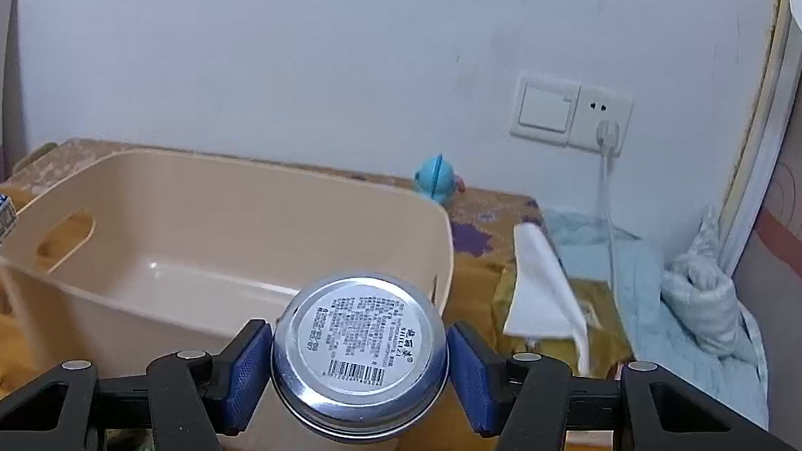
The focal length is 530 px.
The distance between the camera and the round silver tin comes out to 5 in.
